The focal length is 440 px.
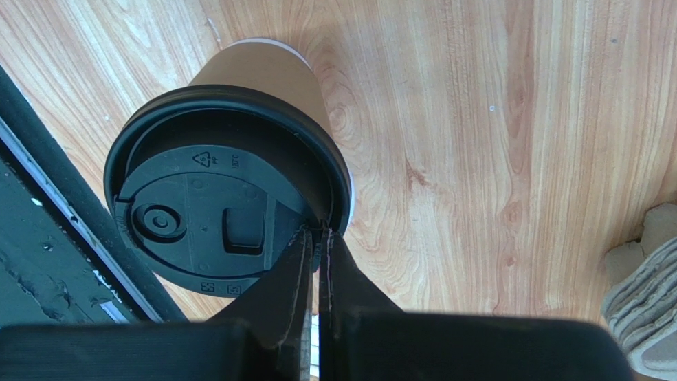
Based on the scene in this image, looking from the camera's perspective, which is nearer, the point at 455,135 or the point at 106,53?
the point at 106,53

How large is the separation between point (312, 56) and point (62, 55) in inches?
5.15

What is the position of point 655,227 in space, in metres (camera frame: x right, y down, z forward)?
(0.200, 0.024, 0.290)

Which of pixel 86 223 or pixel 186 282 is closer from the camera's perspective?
pixel 186 282

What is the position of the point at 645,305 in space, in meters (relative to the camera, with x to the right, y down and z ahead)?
(0.176, 0.066, 0.264)

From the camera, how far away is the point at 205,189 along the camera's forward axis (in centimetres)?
13.7

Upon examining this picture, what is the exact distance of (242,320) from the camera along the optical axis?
0.075m

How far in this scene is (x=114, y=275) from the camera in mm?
334

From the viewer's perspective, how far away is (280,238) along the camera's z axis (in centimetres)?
14.9

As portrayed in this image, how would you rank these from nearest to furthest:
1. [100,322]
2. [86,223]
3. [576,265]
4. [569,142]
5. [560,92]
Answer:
[560,92] < [569,142] < [86,223] < [576,265] < [100,322]

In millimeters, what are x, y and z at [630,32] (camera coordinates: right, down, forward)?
(145, -79, 227)

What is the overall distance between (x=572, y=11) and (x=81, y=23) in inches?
9.53

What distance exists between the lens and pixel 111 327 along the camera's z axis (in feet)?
0.110

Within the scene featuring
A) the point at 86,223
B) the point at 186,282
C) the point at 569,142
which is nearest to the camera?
the point at 186,282

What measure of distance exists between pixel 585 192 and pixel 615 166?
0.023m

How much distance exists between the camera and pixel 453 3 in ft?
0.706

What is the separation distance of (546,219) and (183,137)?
0.848 feet

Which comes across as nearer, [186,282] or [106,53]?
[186,282]

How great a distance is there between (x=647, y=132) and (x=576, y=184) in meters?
0.047

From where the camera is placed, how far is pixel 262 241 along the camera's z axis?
0.153m

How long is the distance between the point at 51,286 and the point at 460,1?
346mm

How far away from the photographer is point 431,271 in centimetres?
33.6

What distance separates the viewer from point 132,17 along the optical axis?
0.212m
